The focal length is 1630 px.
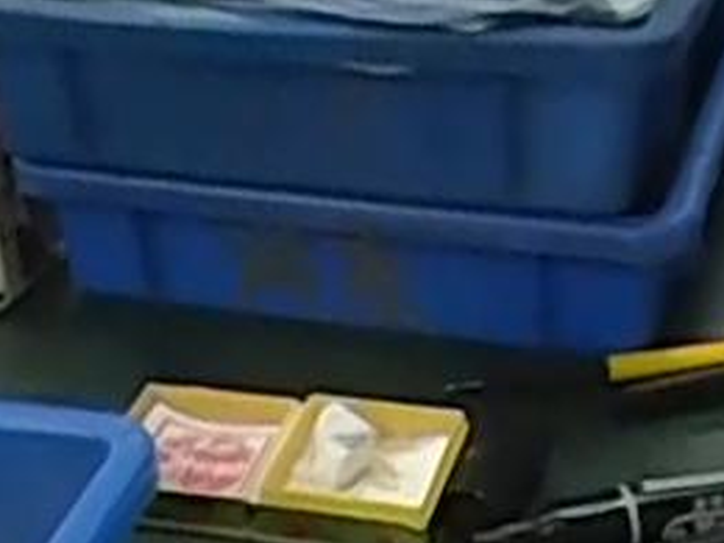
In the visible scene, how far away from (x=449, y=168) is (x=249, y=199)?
0.243 feet

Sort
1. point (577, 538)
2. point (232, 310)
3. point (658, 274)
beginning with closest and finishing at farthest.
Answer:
point (577, 538), point (658, 274), point (232, 310)

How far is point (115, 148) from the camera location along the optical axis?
547 mm

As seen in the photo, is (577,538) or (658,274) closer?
(577,538)

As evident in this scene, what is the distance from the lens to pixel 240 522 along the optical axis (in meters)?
0.479

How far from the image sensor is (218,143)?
1.753 feet

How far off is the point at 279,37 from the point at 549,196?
9.7 centimetres

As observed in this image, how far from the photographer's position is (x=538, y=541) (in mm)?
455

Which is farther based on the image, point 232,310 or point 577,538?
point 232,310

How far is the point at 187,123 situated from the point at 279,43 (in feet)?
0.160

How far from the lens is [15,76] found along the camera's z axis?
21.19 inches

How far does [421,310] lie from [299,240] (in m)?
0.048

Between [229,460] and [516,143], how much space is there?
0.133 m

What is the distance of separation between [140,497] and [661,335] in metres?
0.189

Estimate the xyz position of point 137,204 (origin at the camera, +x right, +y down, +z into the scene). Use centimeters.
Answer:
(-7.8, -2.3, 56.7)

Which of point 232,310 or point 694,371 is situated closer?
point 694,371

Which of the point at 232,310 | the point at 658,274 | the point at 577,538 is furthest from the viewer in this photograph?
the point at 232,310

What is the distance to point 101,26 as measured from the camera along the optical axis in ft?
1.688

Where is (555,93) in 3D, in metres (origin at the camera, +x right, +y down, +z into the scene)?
(0.057, -0.053, 0.484)

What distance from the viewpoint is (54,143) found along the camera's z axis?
0.553 m

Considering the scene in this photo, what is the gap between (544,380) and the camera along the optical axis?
1.727ft

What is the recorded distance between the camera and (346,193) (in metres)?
0.532

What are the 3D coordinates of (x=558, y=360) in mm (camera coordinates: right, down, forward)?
(65, 29, 537)
